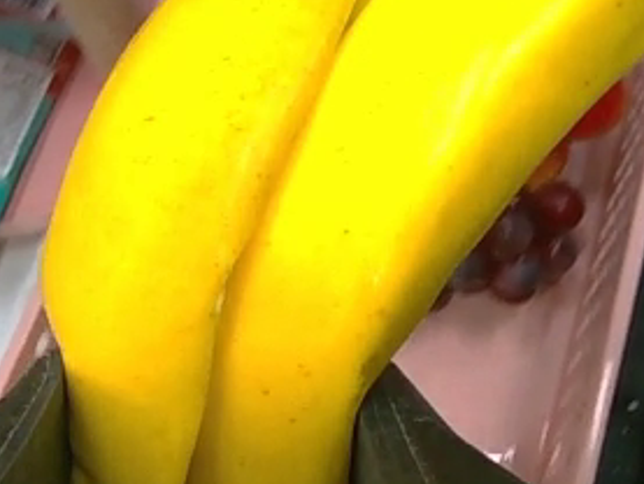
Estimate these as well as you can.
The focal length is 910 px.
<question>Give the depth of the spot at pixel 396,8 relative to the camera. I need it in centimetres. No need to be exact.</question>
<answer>12</answer>
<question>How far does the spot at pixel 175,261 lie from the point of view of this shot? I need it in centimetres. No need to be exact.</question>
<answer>12</answer>
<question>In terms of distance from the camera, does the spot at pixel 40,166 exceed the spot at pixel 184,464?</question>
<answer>yes</answer>
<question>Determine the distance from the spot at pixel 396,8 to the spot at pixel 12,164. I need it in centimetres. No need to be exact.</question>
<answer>32</answer>
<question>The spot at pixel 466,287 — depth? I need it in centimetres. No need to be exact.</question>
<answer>38</answer>
